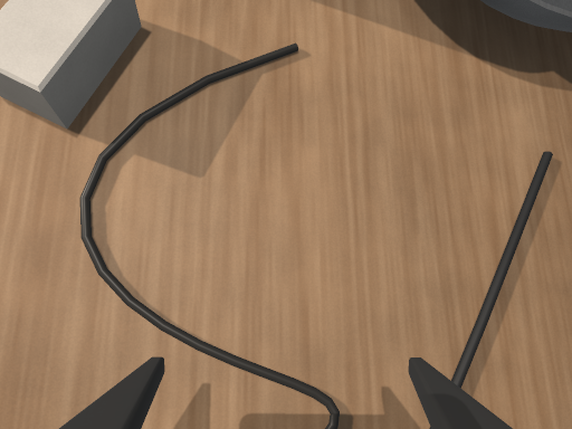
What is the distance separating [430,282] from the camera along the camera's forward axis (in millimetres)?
185

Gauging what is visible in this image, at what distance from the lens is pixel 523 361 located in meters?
0.18

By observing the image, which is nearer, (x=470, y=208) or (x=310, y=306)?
(x=310, y=306)

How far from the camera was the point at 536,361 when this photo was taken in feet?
0.60

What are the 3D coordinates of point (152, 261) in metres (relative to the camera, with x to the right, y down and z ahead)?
(-0.054, 0.019, 0.168)

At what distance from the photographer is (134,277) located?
0.17 m

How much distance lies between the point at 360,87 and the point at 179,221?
109 millimetres

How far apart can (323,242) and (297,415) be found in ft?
0.23

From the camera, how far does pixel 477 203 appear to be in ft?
0.65

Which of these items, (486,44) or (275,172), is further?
(486,44)

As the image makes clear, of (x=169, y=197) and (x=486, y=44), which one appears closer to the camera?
(x=169, y=197)

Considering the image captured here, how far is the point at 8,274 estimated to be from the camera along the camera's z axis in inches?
6.25

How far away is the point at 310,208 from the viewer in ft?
0.61

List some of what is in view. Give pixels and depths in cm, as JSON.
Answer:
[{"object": "block", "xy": [60, 51], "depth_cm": 15.3}]

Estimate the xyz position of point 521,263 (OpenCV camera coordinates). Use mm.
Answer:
(109, 23, 194)

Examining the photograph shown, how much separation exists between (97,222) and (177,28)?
10.0 cm

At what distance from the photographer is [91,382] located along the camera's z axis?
0.15 meters

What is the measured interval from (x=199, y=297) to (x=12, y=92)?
0.355 ft
